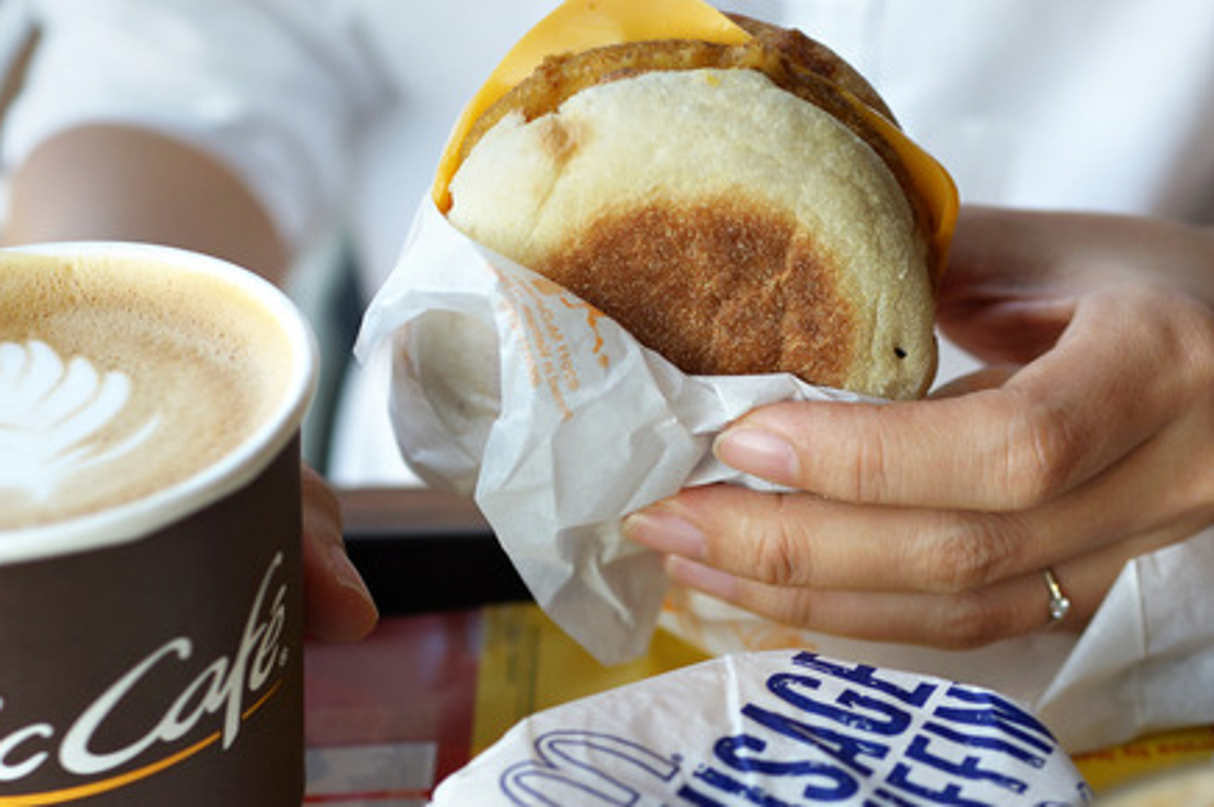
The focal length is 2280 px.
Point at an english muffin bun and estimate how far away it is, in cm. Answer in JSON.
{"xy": [716, 207], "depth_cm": 41.6}
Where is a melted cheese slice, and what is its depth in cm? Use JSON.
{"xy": [666, 20], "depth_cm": 43.7}
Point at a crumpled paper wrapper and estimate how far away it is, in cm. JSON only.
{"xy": [658, 427], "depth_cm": 43.1}
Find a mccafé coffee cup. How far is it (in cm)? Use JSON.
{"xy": [57, 569], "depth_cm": 35.3}
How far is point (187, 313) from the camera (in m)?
0.403
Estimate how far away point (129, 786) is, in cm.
38.4
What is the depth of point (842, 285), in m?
0.423
